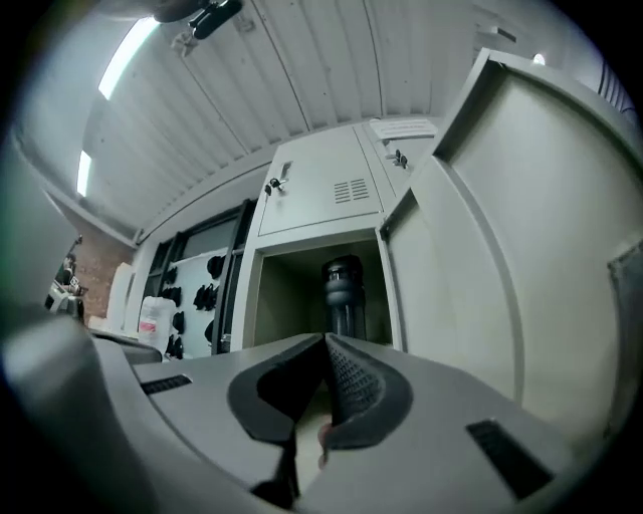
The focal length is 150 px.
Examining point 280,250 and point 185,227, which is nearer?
point 280,250

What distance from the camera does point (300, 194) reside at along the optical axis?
0.346 metres

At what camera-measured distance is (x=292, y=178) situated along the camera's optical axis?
38.6 cm

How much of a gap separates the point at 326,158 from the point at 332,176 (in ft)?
0.320

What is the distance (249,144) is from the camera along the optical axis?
1425 millimetres

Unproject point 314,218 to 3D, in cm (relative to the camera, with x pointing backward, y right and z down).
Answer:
(-30.1, -1.8, -8.0)

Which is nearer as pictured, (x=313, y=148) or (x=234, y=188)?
(x=313, y=148)

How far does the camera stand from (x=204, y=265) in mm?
1628

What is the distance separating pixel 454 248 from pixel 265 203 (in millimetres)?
397

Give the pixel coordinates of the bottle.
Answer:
[342,294]

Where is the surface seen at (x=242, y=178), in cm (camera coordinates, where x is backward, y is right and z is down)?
(-152.5, -94.0, -92.6)

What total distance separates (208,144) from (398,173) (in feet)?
7.144

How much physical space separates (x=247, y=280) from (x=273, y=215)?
0.160 m

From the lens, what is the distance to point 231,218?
1912 mm

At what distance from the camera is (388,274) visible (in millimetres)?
206

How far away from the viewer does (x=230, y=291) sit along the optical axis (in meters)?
1.280

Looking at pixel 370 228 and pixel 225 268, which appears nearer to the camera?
pixel 370 228

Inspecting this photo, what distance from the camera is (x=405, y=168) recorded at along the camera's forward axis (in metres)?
0.292
